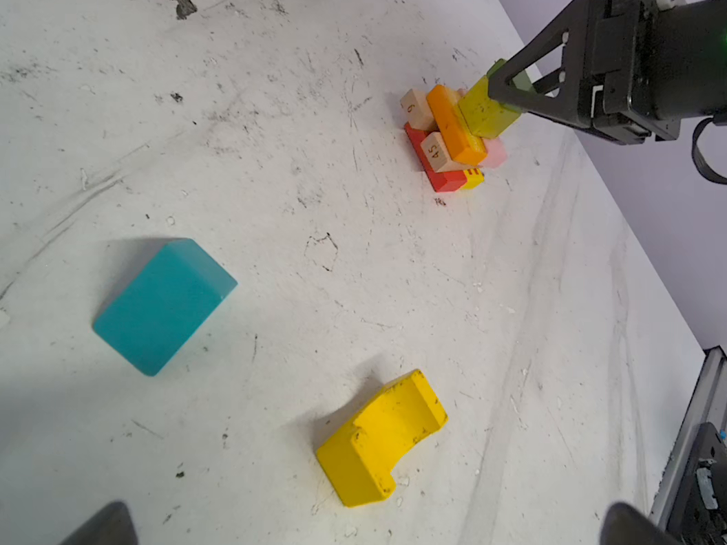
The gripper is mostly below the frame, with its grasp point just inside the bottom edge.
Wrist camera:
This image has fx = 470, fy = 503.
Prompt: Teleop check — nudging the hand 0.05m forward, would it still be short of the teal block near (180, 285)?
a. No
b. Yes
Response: b.

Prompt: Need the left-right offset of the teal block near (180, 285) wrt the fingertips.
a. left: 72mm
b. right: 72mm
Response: a.

